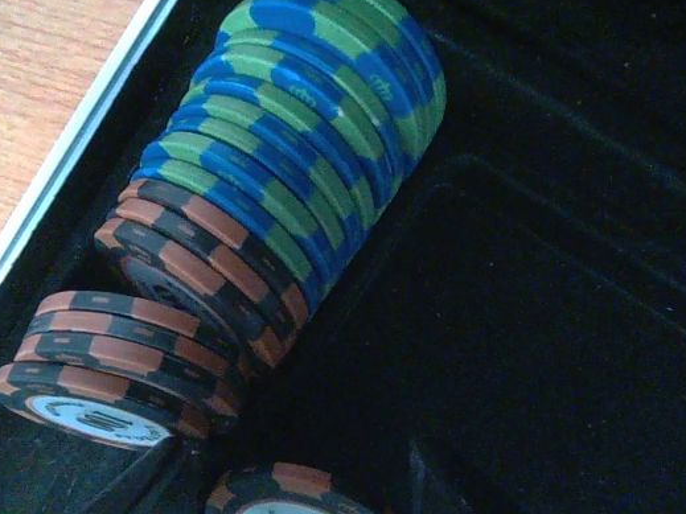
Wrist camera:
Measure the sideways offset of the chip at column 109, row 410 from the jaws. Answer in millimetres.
It's 32 mm to the left.

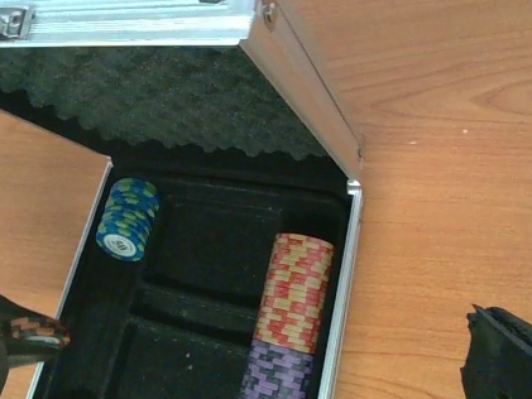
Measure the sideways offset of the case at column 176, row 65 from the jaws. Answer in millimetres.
It's 25 mm to the left.

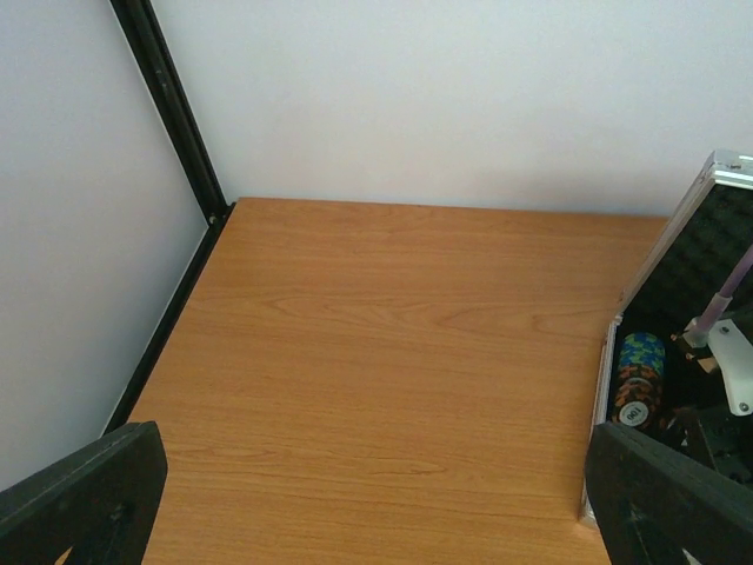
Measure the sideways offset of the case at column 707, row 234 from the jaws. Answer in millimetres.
It's 247 mm to the right.

